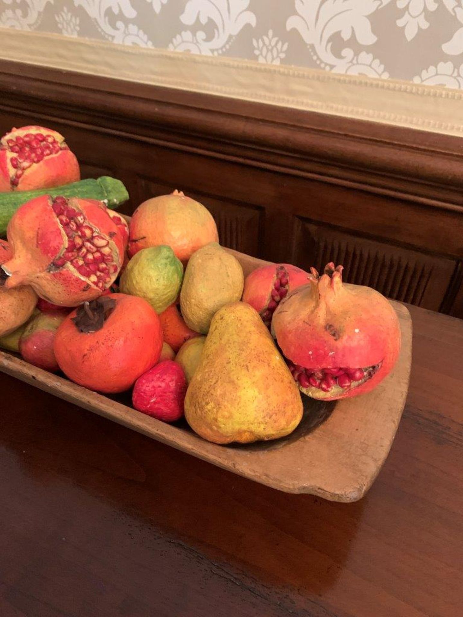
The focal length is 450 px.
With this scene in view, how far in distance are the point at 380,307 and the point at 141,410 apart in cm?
24

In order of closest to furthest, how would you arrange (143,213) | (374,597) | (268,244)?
(374,597), (143,213), (268,244)

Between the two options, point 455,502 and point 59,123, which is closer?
point 455,502

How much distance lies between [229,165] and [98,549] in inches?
29.7

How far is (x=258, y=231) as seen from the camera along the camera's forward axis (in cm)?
102

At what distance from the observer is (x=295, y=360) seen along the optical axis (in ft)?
1.33

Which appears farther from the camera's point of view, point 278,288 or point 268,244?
point 268,244

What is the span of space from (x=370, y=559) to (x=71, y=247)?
1.27 feet

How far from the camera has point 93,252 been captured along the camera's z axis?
1.49 feet

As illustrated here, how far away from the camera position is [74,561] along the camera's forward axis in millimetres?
375

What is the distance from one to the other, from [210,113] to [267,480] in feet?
2.39

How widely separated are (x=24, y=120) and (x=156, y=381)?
101 cm

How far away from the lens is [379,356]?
0.39 meters

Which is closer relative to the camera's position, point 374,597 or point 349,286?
point 374,597

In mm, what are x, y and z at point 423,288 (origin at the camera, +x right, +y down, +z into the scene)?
(379, -40, 897)

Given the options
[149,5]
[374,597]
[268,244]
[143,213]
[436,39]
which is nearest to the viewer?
[374,597]

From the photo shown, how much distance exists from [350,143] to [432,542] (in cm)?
61

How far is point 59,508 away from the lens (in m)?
0.41

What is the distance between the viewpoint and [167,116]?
905mm

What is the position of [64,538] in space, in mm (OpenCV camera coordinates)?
(-144, 198, 390)

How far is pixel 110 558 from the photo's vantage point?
0.38 meters

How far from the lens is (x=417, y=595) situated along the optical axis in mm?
357

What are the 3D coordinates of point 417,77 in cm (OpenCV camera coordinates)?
(28, -35, 69)
